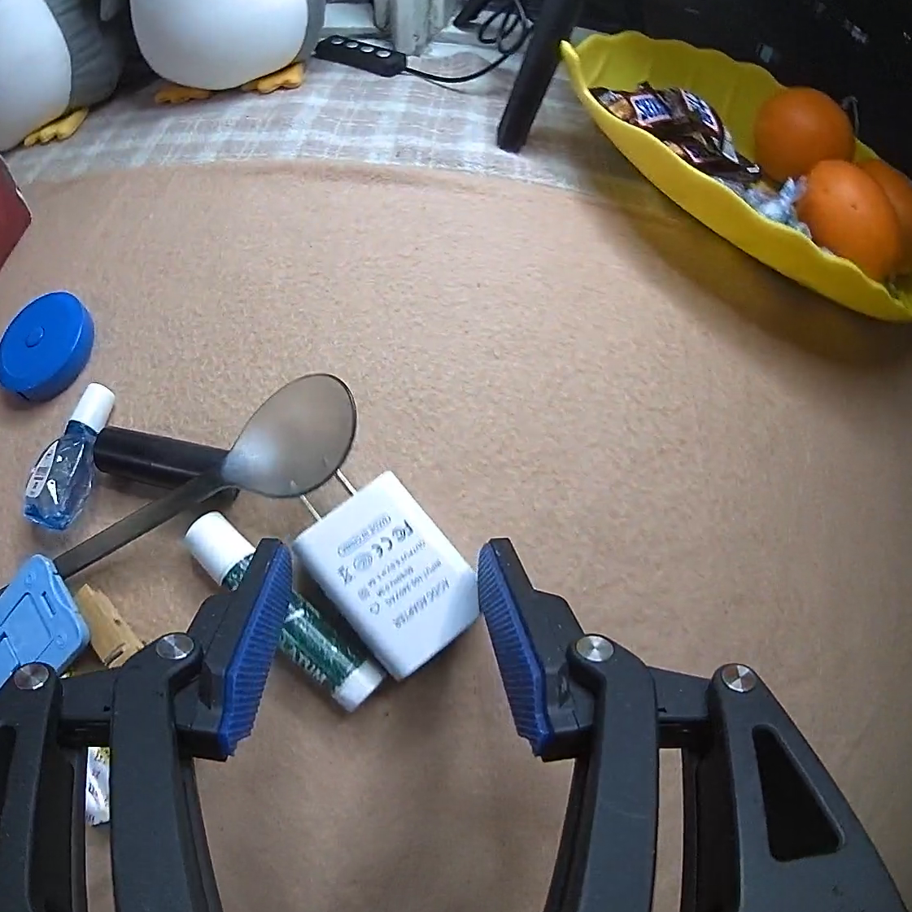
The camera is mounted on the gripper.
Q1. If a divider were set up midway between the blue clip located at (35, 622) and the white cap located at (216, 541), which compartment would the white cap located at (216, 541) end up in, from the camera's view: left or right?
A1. right

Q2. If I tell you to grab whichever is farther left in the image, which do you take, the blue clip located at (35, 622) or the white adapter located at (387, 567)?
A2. the blue clip

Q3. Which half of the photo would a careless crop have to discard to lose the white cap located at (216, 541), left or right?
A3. left

